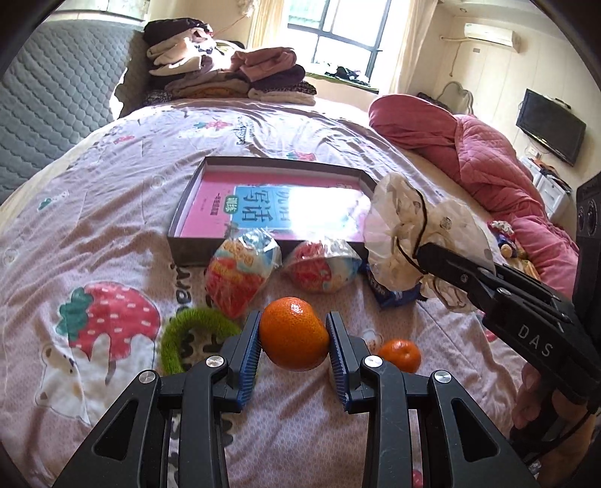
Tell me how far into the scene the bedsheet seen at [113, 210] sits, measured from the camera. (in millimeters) about 250 millimeters
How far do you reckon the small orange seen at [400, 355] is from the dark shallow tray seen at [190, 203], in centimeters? about 30.3 centimeters
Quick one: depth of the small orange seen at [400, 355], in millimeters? about 167 millimeters
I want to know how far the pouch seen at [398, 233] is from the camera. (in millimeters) about 138 millimeters
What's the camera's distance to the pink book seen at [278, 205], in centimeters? about 32.7 centimeters
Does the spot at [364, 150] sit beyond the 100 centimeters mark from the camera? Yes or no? no
